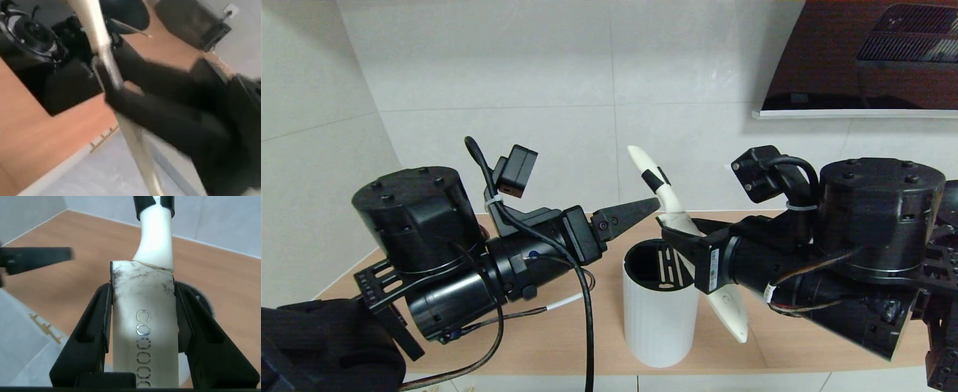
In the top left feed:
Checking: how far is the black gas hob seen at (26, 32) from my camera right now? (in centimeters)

It's roughly 81.1 cm from the lens.

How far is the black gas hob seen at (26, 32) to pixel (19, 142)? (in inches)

That's roughly 14.3 in.

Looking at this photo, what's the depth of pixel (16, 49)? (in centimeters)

Depth: 75.9 cm.

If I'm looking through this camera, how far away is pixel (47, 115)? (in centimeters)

About 68.0 cm from the camera.

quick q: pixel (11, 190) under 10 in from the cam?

no

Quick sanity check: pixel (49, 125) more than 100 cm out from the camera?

no

